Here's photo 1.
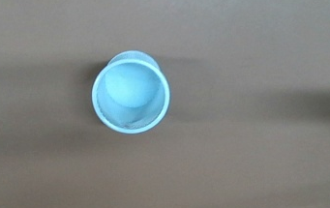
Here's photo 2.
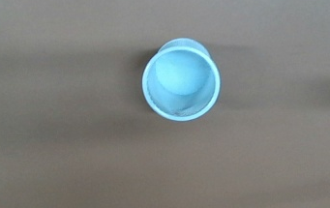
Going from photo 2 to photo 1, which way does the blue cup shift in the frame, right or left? left
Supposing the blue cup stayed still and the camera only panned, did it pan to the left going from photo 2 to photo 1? no
